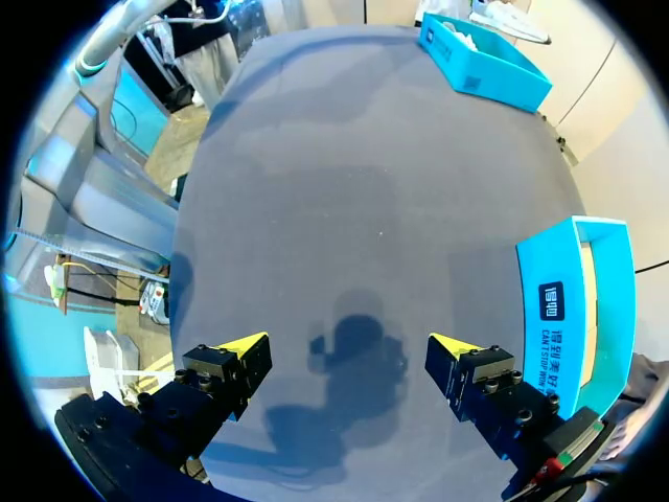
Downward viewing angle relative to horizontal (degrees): 75°
